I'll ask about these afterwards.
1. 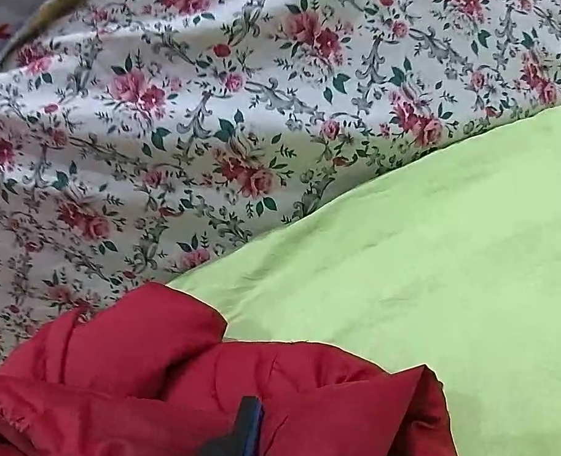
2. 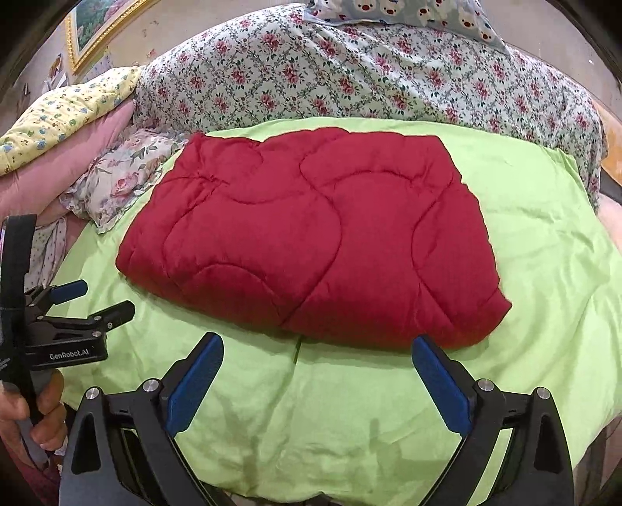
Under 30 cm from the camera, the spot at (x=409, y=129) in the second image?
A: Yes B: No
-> B
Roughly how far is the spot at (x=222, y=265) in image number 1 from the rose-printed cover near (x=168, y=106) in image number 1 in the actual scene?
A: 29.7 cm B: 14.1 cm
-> B
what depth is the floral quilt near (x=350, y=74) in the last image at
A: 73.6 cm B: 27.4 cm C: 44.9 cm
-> C
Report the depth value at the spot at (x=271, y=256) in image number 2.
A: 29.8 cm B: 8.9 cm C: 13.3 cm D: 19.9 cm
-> D
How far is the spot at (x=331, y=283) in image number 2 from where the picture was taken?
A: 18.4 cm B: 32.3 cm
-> A
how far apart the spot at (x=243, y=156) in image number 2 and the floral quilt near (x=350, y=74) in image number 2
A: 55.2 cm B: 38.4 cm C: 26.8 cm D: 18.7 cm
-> B
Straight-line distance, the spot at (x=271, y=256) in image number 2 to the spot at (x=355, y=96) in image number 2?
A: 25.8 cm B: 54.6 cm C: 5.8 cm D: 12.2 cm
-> B
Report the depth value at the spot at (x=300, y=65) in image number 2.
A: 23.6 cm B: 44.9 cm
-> B
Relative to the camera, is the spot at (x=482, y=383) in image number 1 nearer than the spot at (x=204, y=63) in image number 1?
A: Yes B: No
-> A
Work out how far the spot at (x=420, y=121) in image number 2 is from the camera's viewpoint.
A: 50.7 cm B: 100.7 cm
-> A
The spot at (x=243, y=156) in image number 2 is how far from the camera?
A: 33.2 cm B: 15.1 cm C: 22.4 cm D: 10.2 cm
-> A
